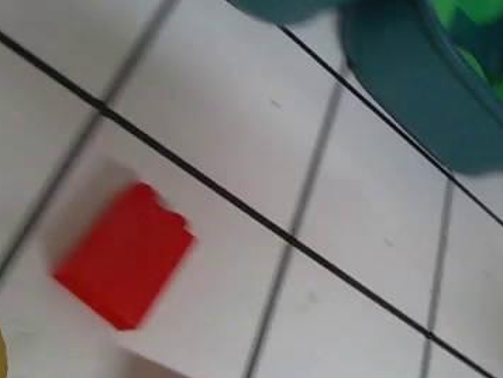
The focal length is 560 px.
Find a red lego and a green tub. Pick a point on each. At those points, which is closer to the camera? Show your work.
Red lego: pixel (138, 240), depth ≈ 18.6 cm
Green tub: pixel (402, 52), depth ≈ 27.8 cm
Comparison: 18.6 < 27.8
Answer: red lego
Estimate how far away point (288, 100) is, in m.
0.274
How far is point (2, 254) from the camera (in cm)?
17.3
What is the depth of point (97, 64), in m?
0.215
